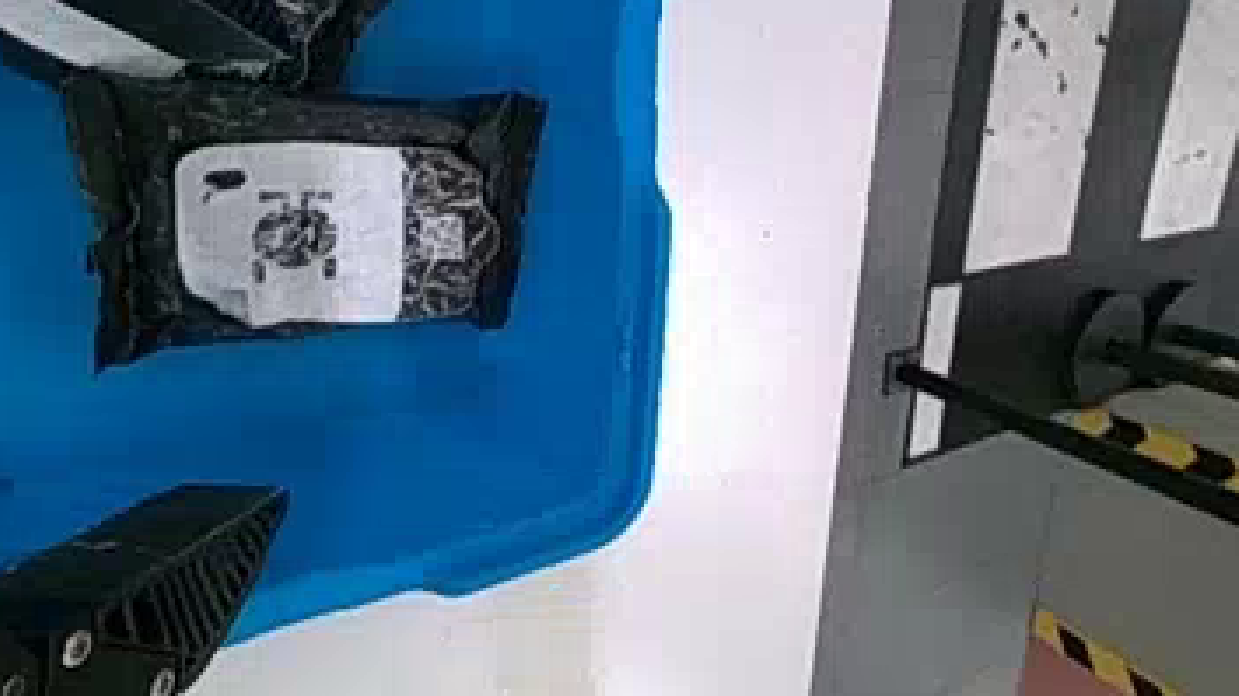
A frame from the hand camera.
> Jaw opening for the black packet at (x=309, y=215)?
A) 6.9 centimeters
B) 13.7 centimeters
A) 6.9 centimeters
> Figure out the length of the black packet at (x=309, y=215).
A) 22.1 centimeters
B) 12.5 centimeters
B) 12.5 centimeters
